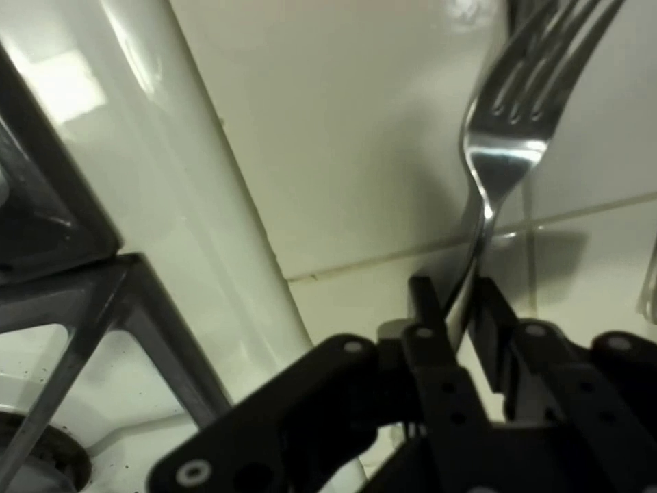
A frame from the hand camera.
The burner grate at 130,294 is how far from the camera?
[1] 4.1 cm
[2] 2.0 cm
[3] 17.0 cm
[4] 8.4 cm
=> [3]
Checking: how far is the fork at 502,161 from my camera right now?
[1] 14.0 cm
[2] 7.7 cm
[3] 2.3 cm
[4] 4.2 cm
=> [1]
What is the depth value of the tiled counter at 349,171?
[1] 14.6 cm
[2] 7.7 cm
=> [1]
